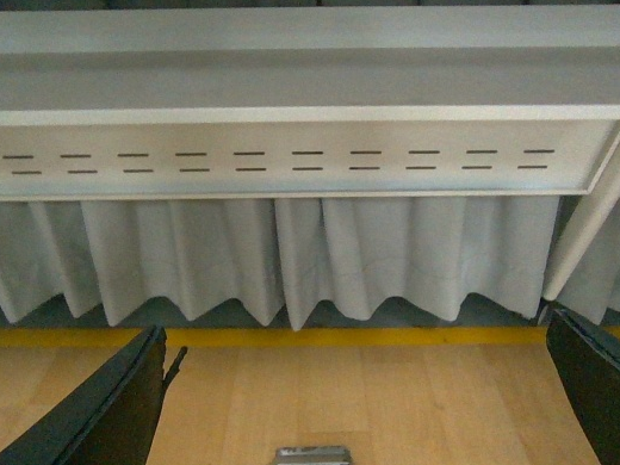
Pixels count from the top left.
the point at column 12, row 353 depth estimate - 907 millimetres.
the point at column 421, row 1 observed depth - 682 millimetres.
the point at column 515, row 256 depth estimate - 859 millimetres.
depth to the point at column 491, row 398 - 807 millimetres.
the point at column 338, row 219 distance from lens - 839 millimetres.
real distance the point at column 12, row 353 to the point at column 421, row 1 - 960 millimetres.
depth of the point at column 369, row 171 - 771 millimetres.
